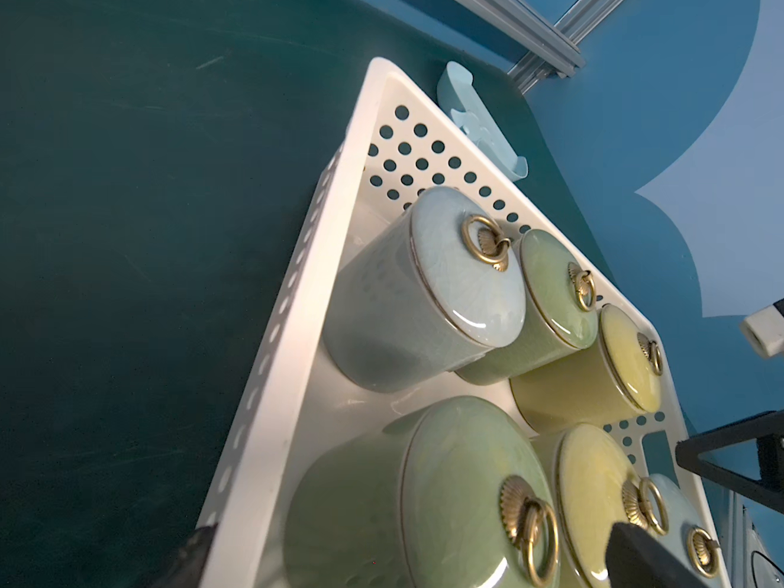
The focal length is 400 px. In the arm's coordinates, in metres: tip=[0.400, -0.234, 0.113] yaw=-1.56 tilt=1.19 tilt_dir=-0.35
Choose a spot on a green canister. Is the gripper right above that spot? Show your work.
Green canister: at (560, 324)
Going straight down, the gripper lands at: (257, 552)
Gap right in the image ≈ 0.114 m
Gap up in the image ≈ 0.104 m
Image right, in the arm's axes = (cos(yaw), sin(yaw)) = (cos(-1.56), sin(-1.56)) = (0.011, -1.000)
Image up, in the arm's axes = (-sin(yaw), cos(yaw)) = (1.000, 0.011)
Move = gap right × image right + gap up × image up = 0.114 × (0.011, -1.000) + 0.104 × (1.000, 0.011) = (0.105, -0.113) m
Target = tip + move = (0.400, -0.234) + (0.105, -0.113) = (0.505, -0.347) m
Length of the move = √(0.105² + (-0.113)²) = 0.154 m
Lined up (within 0.02 m)? 0.154 ≥ 0.02, so no
